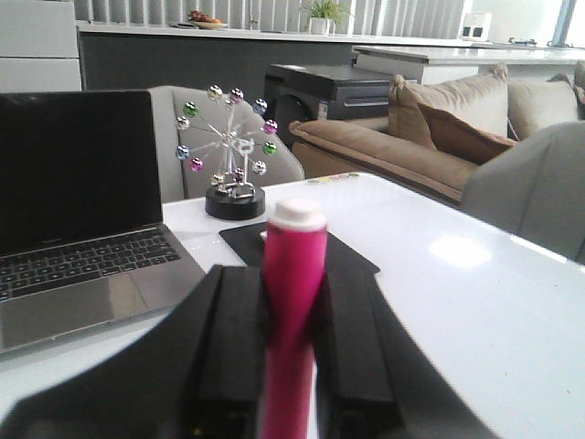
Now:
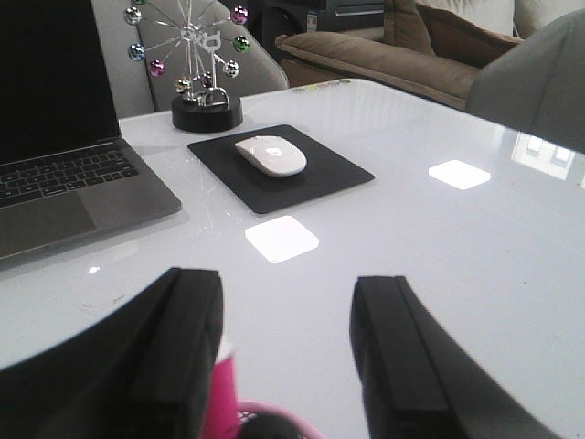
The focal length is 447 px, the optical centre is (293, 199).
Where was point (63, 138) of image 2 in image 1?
[115, 223]
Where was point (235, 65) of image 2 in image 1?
[263, 165]
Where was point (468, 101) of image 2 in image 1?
[463, 195]
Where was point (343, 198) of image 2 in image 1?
hidden
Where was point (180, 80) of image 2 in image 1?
[215, 175]
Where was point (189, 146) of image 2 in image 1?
[220, 233]
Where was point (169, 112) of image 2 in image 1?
[202, 199]
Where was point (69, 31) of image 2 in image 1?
[132, 137]
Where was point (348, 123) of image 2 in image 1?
[357, 216]
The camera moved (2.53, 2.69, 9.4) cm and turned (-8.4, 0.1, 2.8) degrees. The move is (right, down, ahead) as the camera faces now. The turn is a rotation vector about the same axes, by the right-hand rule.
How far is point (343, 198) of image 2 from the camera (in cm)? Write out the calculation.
Same point in image 1: hidden, so can't triangulate
Depth by eye ≈ 49.9 cm
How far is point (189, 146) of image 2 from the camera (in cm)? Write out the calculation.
Same point in image 1: (220, 233)
Lens distortion: small
Without the rotation = (220, 233) rotated by (8.4, -0.1, -2.8) degrees = (219, 171)
Parallax in x = 219 - 189 = 30 px
Pixels from centre = 219 - 293 = -74 px
Depth = (focal length · move right - pixels from centre · move ahead) / parallax = (447 · 2.53 - (-74) · 9.4) / 30 = (1130.91 - (-695.6)) / 30 = 1826.51 / 30 = 60.9 cm
